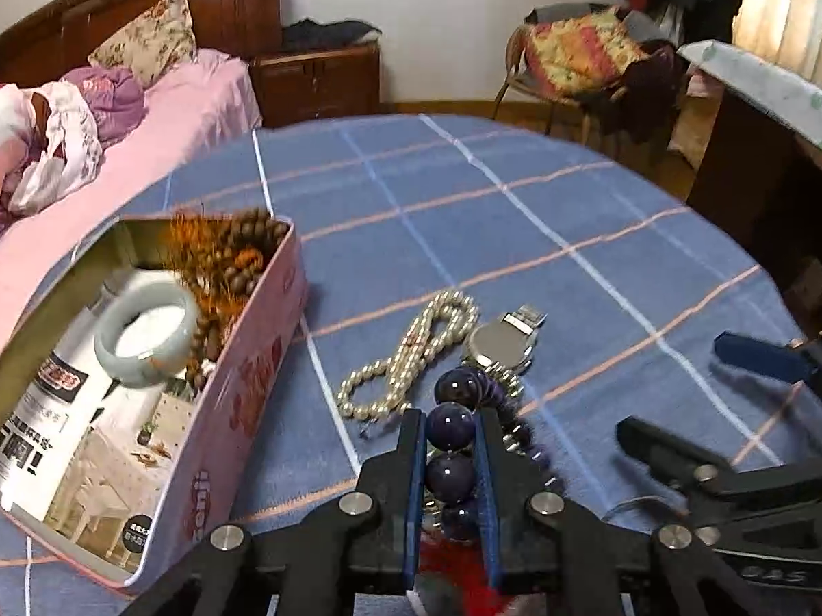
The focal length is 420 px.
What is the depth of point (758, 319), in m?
0.23
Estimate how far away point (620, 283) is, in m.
0.26
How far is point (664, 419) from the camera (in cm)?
19.2
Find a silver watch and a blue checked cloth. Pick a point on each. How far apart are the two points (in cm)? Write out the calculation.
Silver watch: pixel (504, 343), depth ≈ 21.7 cm
Blue checked cloth: pixel (401, 207), depth ≈ 31.0 cm
Offset in the image plane ≈ 11.5 cm
Depth offset = 31.0 − 21.7 = 9.3 cm
Total distance = √(offset in the image plane² + depth offset²) = √(11.5² + 9.3²) = 14.8 cm
